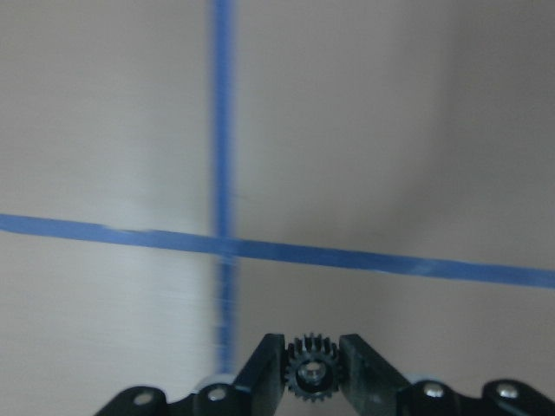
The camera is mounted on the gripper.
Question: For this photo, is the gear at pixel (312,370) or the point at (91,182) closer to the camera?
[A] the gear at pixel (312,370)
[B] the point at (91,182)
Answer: A

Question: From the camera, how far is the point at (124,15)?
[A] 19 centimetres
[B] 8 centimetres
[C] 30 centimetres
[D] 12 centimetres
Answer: A

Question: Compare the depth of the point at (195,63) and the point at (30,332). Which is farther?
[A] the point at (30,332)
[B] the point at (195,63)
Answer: A

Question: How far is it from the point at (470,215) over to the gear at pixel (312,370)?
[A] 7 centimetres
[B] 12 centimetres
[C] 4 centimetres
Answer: B

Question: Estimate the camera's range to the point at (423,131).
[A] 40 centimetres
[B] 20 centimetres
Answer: B

